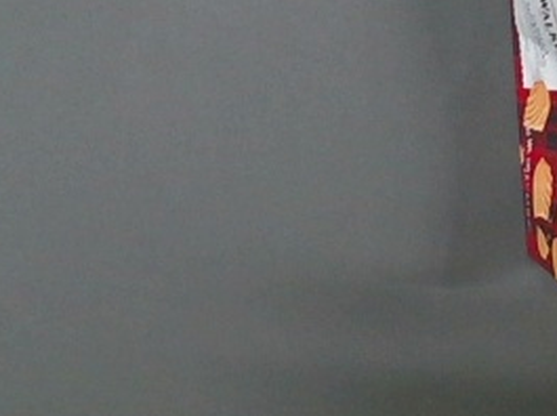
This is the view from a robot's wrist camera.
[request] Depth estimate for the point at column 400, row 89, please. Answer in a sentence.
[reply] Measured from the camera, the point at column 400, row 89 is 566 millimeters away.
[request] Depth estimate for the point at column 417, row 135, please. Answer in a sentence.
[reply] Measured from the camera, the point at column 417, row 135 is 572 millimeters away.
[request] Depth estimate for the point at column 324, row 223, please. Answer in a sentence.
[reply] Measured from the camera, the point at column 324, row 223 is 589 millimeters away.
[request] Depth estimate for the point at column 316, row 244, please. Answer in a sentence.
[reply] Measured from the camera, the point at column 316, row 244 is 593 millimeters away.
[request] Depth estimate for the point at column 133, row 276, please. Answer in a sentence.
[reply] Measured from the camera, the point at column 133, row 276 is 604 millimeters away.
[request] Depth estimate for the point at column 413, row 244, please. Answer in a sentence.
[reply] Measured from the camera, the point at column 413, row 244 is 589 millimeters away.
